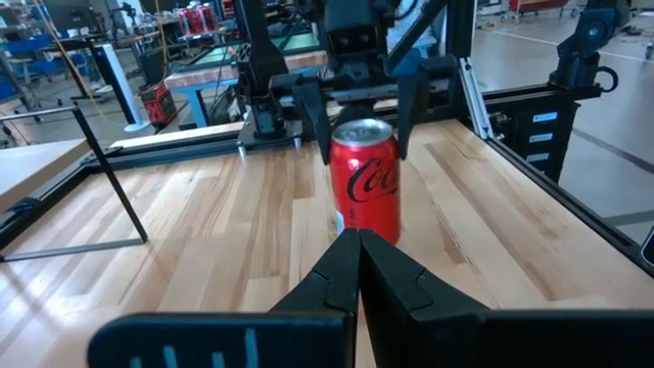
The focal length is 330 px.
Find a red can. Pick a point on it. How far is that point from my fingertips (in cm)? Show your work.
Where the fingertips would meet: at (360, 245), depth ≈ 11.0 cm
Red can: at (364, 156), depth ≈ 27.3 cm
Ahead = object depth - fingertip depth = 27.3 - 11.0 = 16.3 cm
Right of the fingertips ≈ 1.9 cm
Down from the fingertips ≈ -4.4 cm
Total distance = sqrt(ahead^2 + right^2 + down^2) = sqrt(16.3^2 + 1.9^2 + (-4.4)^2) = 17.0 cm
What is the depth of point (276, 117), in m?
0.623
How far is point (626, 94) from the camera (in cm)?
280.7
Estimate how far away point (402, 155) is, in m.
0.294
